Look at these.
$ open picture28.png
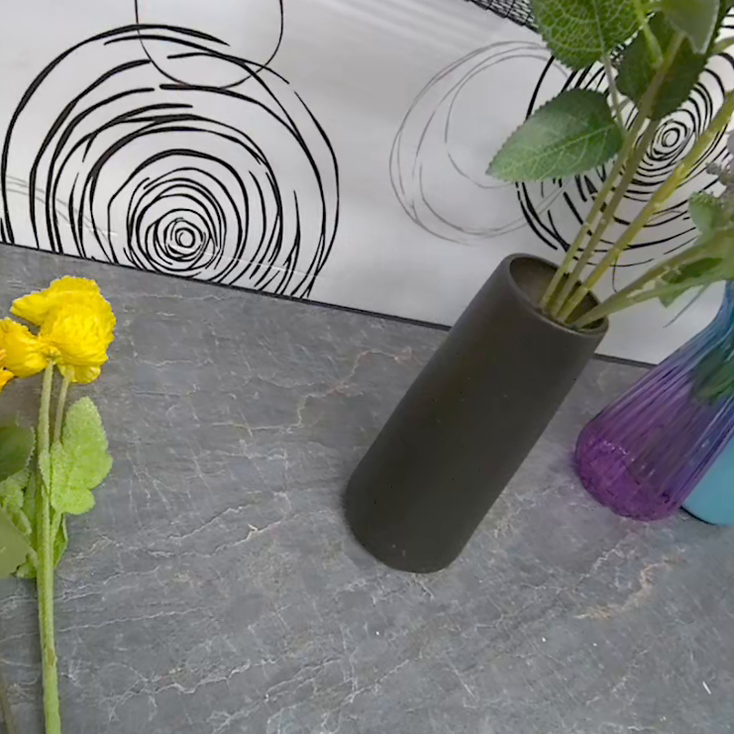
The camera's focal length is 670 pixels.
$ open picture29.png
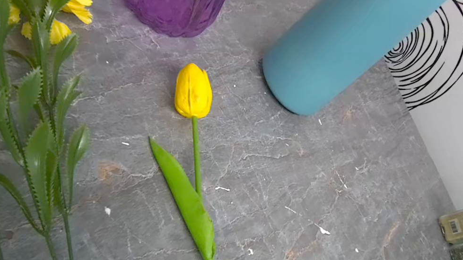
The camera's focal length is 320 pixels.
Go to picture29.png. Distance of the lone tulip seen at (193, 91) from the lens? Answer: about 0.278 meters
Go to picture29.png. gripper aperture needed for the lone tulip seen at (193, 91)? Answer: about 0.033 meters
